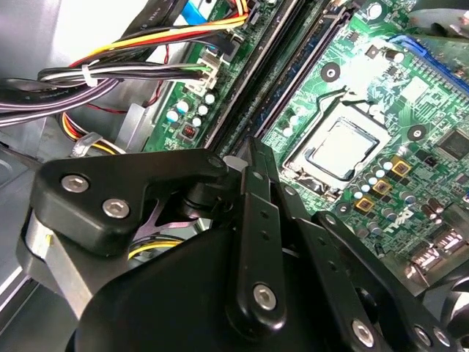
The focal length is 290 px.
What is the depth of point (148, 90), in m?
0.203
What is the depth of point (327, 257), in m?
0.089
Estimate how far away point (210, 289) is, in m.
0.069
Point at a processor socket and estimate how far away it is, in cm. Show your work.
Pixel: (344, 138)
Opposite edges: (297, 180), (368, 105)
Span in the image = sqrt((368 - 297)^2 + (180 - 105)^2) = 103 px
Real span ≈ 6.9 cm
Depth = focal length * real span / span in the image = 290 * 6.9 / 103 = 19.4 cm
